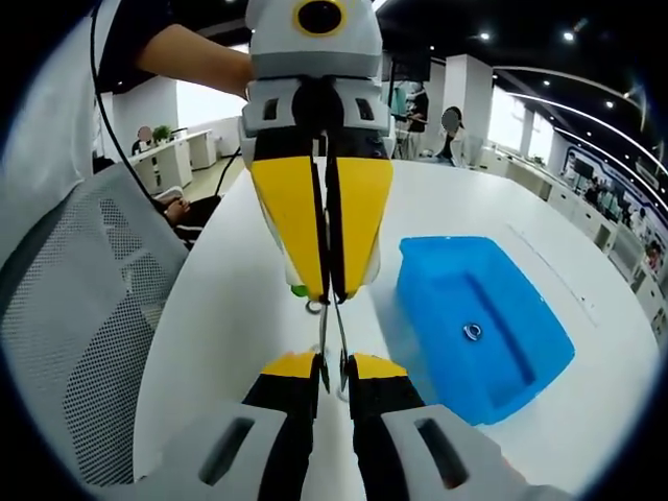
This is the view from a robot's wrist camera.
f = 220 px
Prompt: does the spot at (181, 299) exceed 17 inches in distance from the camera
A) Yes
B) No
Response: B

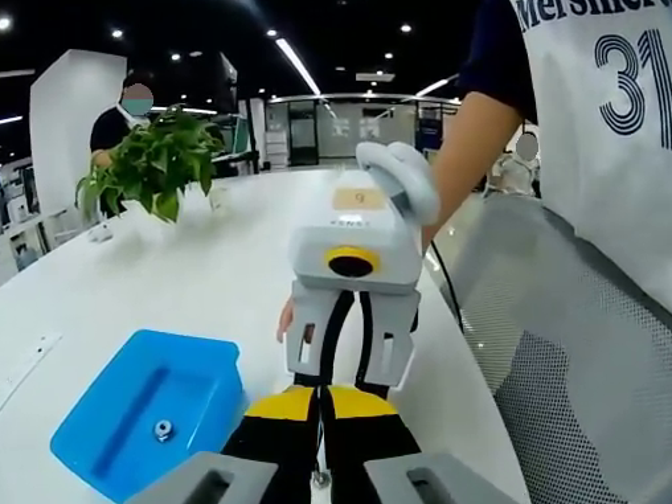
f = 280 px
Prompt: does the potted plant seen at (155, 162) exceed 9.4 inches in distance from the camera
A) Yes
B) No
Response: A

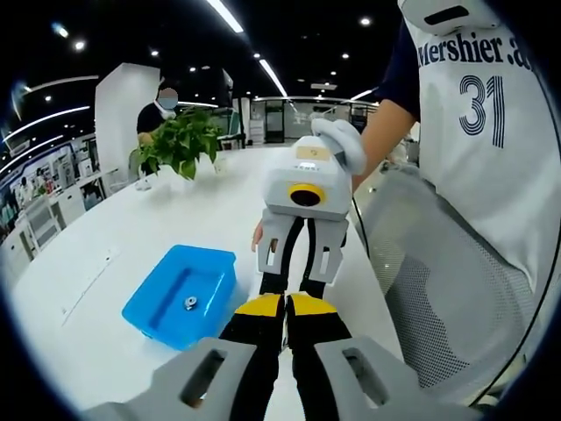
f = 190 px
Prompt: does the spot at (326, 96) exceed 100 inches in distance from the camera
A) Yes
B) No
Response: A

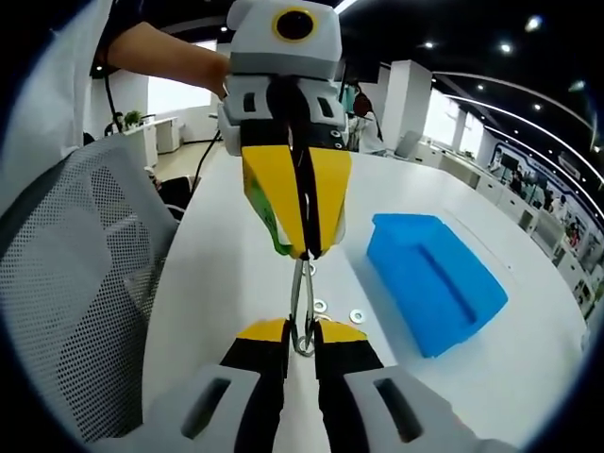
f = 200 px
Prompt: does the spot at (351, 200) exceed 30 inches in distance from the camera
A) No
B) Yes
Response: A

